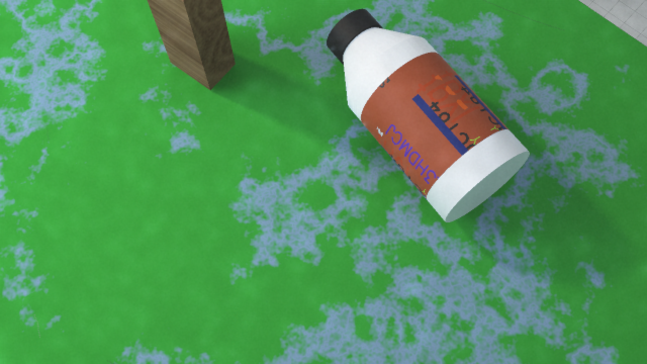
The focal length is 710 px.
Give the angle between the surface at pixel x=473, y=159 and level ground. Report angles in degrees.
About 15 deg
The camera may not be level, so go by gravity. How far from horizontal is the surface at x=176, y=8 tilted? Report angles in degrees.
About 90 deg
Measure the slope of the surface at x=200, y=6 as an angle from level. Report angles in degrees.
About 90 deg
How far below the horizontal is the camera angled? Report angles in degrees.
About 67 deg
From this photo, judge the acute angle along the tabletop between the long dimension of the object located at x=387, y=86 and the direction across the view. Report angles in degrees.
About 54 deg
